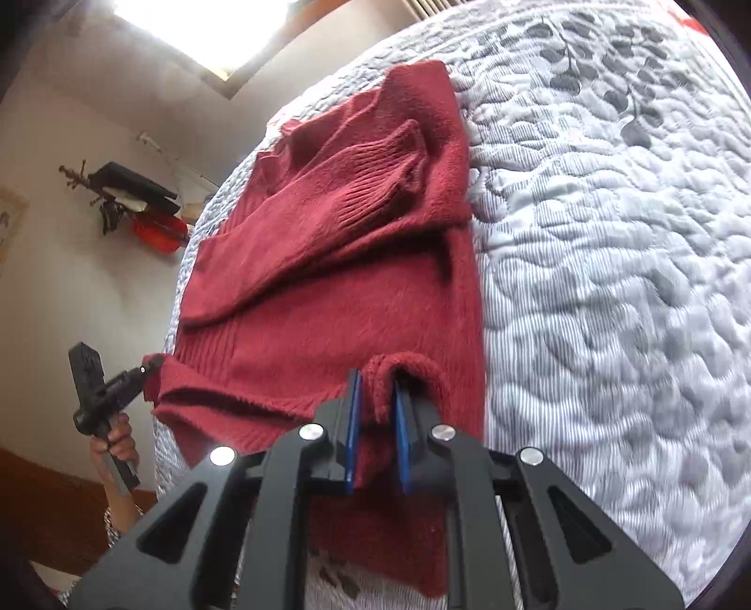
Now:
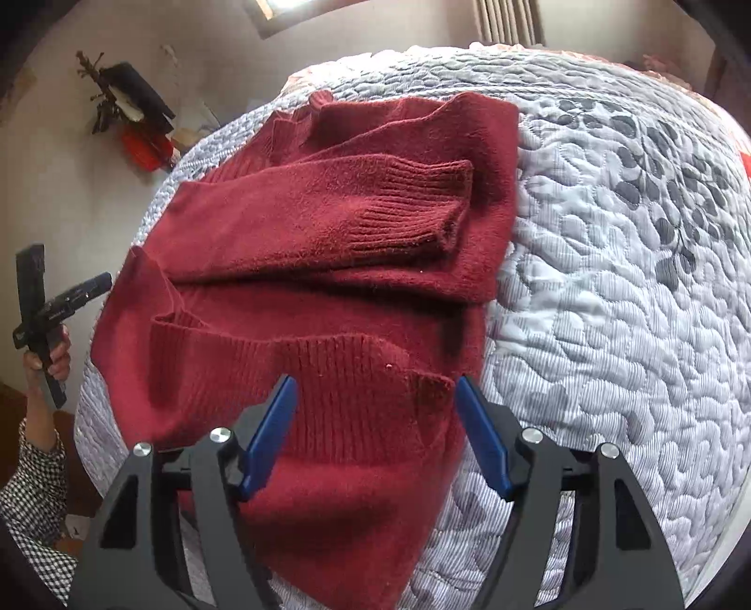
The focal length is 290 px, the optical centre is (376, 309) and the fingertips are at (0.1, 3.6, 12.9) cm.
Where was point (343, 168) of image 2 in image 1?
[323, 172]
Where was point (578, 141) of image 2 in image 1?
[501, 62]
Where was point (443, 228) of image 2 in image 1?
[404, 176]
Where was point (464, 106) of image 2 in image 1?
[394, 79]
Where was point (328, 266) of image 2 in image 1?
[329, 249]
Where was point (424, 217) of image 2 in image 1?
[392, 178]
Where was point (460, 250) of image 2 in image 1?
[425, 188]
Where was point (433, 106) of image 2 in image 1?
[375, 93]
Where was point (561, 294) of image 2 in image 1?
[531, 188]
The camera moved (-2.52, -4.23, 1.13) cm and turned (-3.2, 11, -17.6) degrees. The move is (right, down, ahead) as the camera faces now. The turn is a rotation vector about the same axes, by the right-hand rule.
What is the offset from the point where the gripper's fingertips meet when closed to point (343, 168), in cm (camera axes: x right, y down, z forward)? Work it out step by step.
Same point in image 1: (323, 172)
Lens distortion: too large to triangulate
Estimated depth: about 21.9 cm
Right of the camera: about -2.8 cm
Down from the camera: about -11.7 cm
From the fingertips = (right, down, depth) - fingertips = (-2.8, -11.7, 21.9) - (0.1, 3.6, 12.9) = (-2.9, -15.3, 9.0) cm
If I closed now, would that point be between the fingertips? no
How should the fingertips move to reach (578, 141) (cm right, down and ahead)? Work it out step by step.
Same point in image 1: (501, 62)
Lens distortion: too large to triangulate
Estimated depth: about 14.9 cm
Right of the camera: about 15.0 cm
Down from the camera: about -12.6 cm
From the fingertips = (right, down, depth) - fingertips = (15.0, -12.6, 14.9) - (0.1, 3.6, 12.9) = (14.9, -16.2, 2.0) cm
If I closed now, would that point be between the fingertips? no
